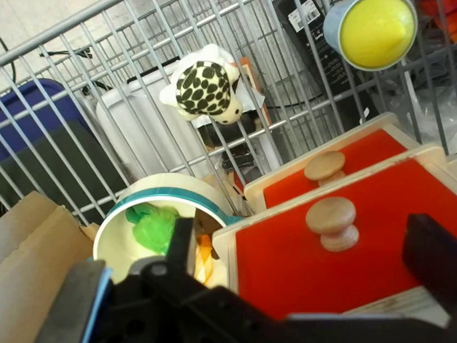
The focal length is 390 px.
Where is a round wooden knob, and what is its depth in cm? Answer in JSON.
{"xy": [331, 215], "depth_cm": 20.3}
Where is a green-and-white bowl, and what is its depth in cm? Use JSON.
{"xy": [179, 185], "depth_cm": 32.9}
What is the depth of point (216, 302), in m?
0.092
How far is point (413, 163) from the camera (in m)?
0.233
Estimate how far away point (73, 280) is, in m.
0.107
